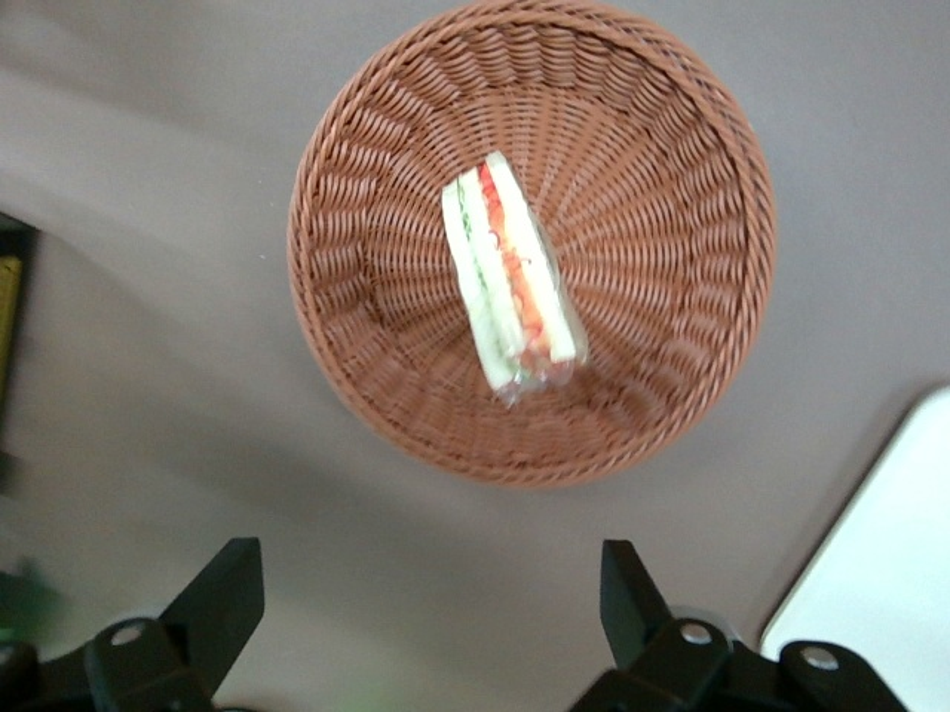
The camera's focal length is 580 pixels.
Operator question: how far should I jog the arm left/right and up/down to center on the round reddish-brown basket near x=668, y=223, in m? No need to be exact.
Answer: 0.13 m right and 0.11 m up
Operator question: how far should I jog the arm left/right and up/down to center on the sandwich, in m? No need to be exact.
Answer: 0.03 m right and 0.07 m up
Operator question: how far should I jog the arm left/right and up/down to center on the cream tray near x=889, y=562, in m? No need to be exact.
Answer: 0.32 m right and 0.14 m down
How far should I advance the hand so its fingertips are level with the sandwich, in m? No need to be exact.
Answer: around 0.16 m
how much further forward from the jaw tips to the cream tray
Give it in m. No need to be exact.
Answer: around 0.24 m
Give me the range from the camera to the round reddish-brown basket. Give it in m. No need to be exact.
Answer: around 0.37 m
